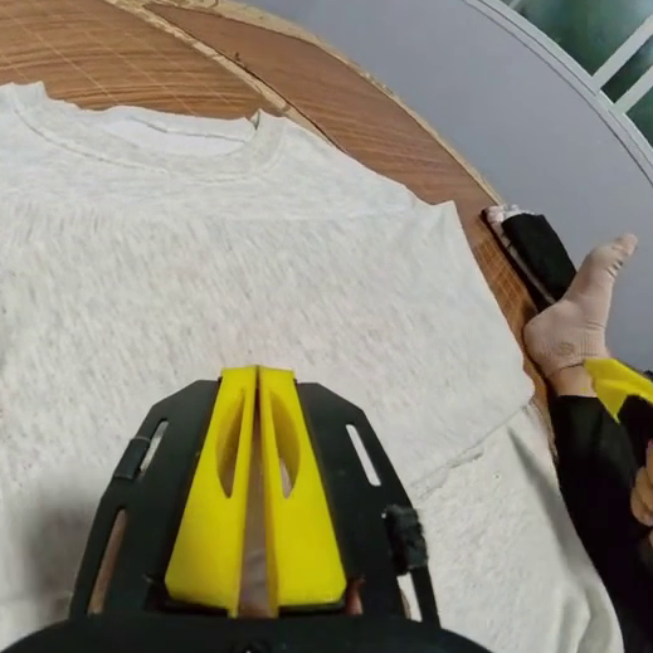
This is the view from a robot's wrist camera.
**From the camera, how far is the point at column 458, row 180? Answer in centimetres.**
90.2 centimeters

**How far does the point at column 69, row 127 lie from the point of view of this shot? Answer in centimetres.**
23.0 centimeters

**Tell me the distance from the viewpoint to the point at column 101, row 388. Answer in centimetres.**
14.9 centimeters

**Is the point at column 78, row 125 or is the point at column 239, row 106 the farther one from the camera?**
The point at column 239, row 106

